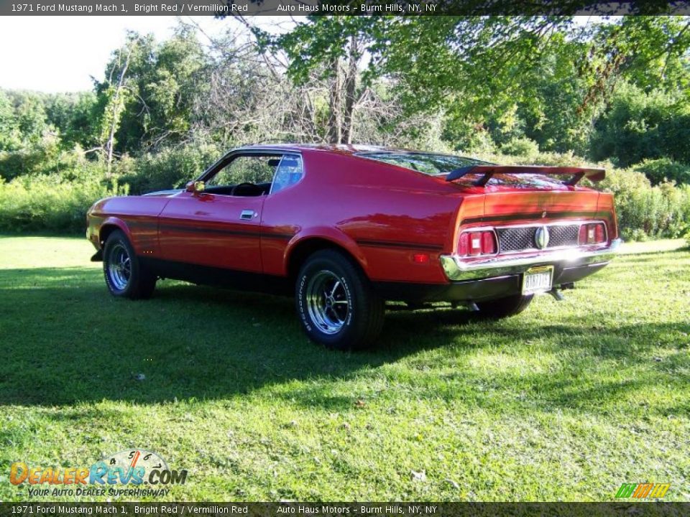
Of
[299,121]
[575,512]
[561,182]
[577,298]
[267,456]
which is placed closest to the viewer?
[575,512]

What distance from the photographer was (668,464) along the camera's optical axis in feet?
10.0

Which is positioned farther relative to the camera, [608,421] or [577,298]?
[577,298]

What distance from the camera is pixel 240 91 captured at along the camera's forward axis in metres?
17.2

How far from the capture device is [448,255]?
14.3 feet

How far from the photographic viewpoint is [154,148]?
2709 cm

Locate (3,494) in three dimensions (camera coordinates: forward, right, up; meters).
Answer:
(2.79, -1.44, -1.00)

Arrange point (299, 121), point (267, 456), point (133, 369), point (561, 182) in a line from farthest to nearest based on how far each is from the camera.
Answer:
point (299, 121)
point (561, 182)
point (133, 369)
point (267, 456)

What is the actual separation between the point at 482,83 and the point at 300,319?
6.60m

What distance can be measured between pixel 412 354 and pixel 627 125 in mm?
32998

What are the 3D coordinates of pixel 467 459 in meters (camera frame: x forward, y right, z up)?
(3.10, 0.58, -0.95)

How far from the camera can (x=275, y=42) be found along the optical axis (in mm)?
11633

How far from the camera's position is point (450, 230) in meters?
4.34

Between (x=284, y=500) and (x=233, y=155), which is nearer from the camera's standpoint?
(x=284, y=500)

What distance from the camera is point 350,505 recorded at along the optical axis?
271 centimetres

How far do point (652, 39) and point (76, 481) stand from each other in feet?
31.0

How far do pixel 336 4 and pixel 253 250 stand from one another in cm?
598

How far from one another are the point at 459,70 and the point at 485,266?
7.04 m

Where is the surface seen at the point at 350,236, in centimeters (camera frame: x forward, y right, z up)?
(483, 4, 16)

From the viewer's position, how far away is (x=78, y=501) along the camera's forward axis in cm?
276

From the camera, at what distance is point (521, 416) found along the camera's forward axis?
3.64 m

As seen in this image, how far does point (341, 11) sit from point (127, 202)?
4.89 meters

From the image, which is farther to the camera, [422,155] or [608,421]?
[422,155]
